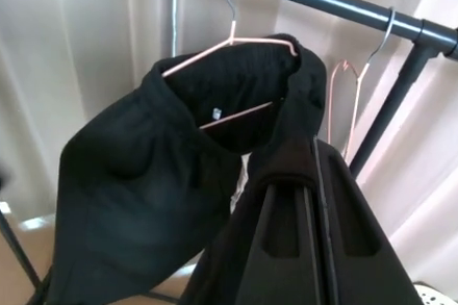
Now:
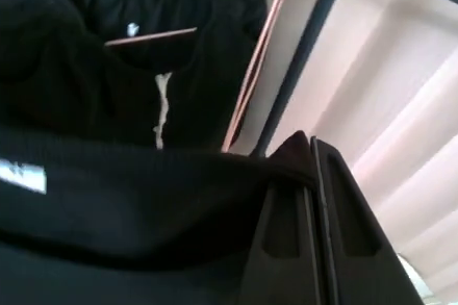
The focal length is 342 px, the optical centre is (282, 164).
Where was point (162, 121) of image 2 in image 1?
[240, 190]
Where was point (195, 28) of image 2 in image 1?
[269, 103]
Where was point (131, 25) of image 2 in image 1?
[215, 109]
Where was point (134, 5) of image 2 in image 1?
[219, 93]
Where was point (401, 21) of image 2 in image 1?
[455, 81]
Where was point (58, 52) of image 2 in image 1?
[165, 145]
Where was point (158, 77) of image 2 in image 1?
[243, 155]
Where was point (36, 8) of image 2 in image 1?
[154, 112]
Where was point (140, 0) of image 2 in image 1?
[225, 88]
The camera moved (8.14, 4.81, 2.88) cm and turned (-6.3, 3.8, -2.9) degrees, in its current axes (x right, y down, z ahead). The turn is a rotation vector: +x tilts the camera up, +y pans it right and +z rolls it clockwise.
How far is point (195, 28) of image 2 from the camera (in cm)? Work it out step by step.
In image 1: (269, 103)
Lens distortion: small
Without the rotation = (269, 103) rotated by (6.3, -3.8, 2.9) degrees = (250, 62)
Disparity in x = 250 - 195 = 55 px
Pixels from centre = 250 - 282 = -32 px
Depth = (focal length * move right - pixels from centre * move ahead) / disparity = (342 * 8.14 - (-32) * 2.88) / 55 = (2783.88 - (-92.16)) / 55 = 2876.04 / 55 = 52.3 cm
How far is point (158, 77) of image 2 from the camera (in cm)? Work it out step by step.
In image 1: (243, 155)
Lens distortion: small
Without the rotation = (243, 155) rotated by (6.3, -3.8, 2.9) degrees = (221, 114)
Disparity in x = 221 - 158 = 63 px
Pixels from centre = 221 - 282 = -61 px
Depth = (focal length * move right - pixels from centre * move ahead) / disparity = (342 * 8.14 - (-61) * 2.88) / 63 = (2783.88 - (-175.68)) / 63 = 2959.56 / 63 = 47.0 cm
